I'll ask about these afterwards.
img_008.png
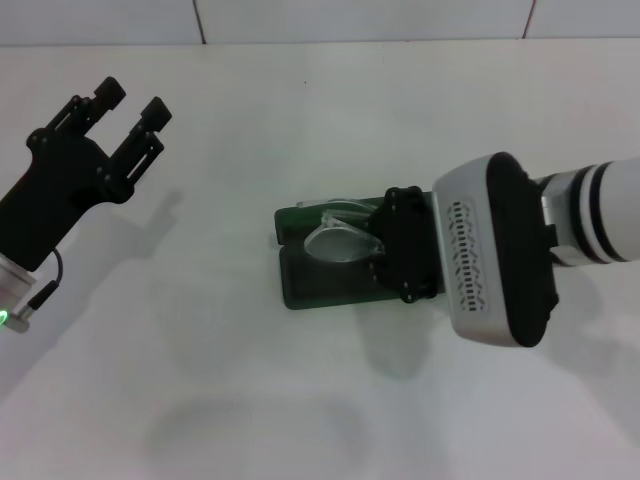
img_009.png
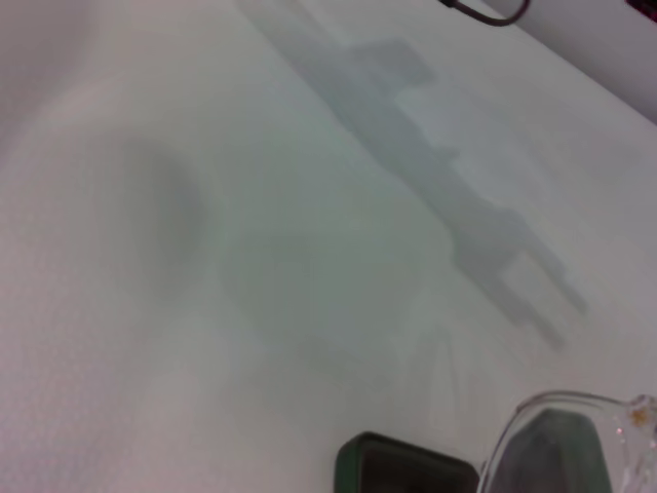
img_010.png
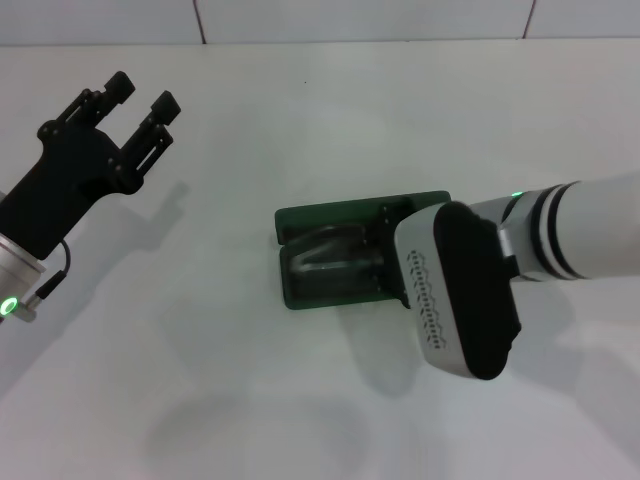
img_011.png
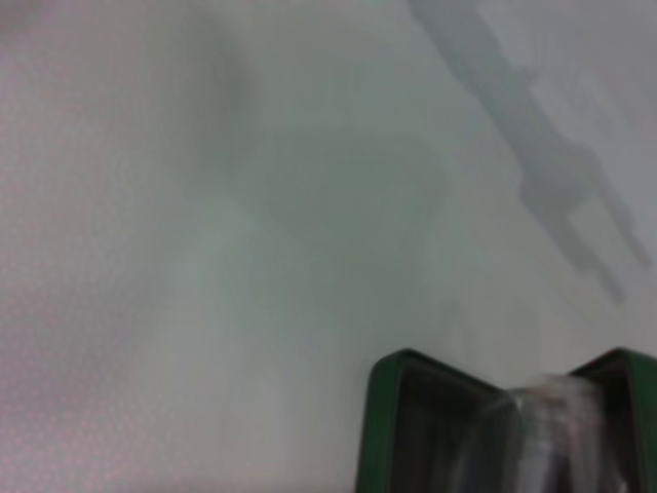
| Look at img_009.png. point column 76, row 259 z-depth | 0.249 m |
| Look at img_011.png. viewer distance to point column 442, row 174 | 0.307 m |
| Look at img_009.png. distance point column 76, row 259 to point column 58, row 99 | 0.085 m |
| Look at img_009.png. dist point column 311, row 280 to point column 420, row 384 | 0.074 m |
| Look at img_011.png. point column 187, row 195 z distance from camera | 0.223 m |
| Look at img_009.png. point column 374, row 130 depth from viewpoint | 0.400 m |
